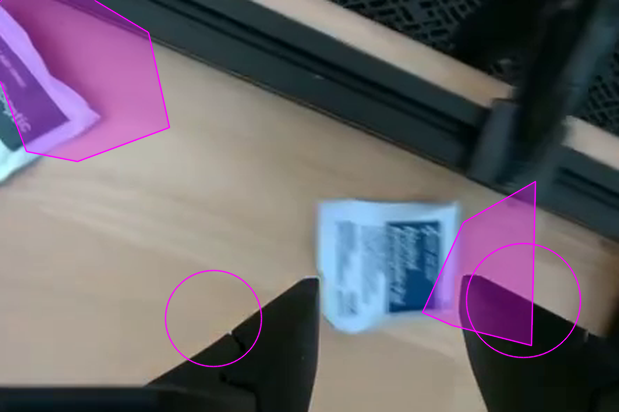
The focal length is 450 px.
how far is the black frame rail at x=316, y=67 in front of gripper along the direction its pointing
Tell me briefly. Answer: 5.0 centimeters in the pointing direction.
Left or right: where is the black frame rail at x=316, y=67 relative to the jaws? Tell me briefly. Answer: Going by the photo, left.
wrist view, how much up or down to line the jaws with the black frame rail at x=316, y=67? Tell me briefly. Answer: 5.0 centimeters up in the wrist view.
